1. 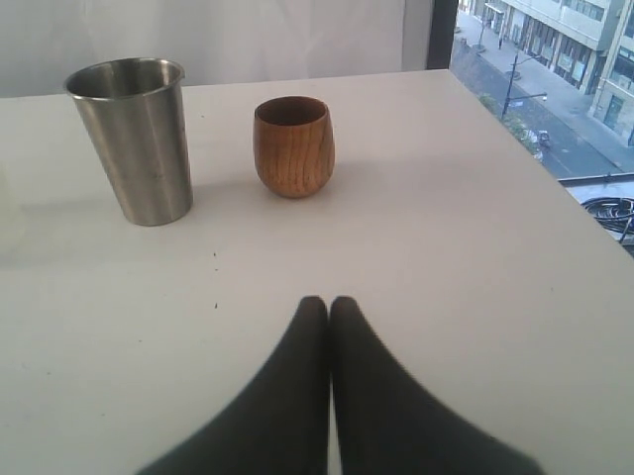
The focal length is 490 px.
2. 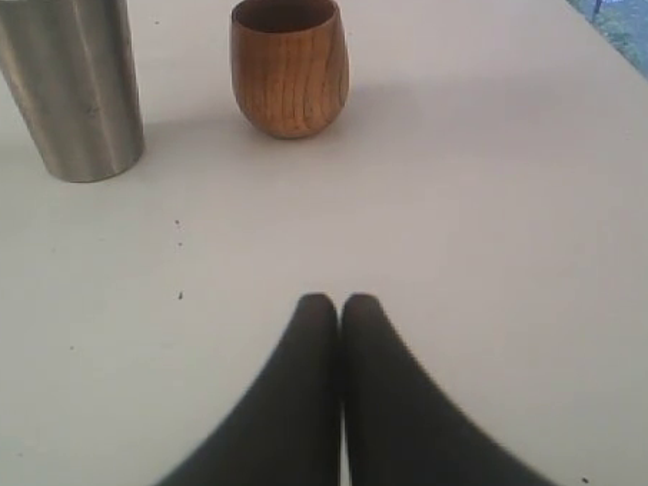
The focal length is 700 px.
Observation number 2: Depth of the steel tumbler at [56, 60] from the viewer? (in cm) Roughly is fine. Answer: 37 centimeters
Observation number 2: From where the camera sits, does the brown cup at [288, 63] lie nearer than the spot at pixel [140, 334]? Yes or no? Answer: No
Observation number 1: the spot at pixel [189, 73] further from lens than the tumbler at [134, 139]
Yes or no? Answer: Yes
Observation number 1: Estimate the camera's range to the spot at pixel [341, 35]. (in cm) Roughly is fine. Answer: 80 centimeters
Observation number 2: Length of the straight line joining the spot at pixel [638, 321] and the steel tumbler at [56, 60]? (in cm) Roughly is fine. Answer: 33 centimeters
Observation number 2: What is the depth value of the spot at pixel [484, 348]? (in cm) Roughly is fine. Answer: 34 centimeters
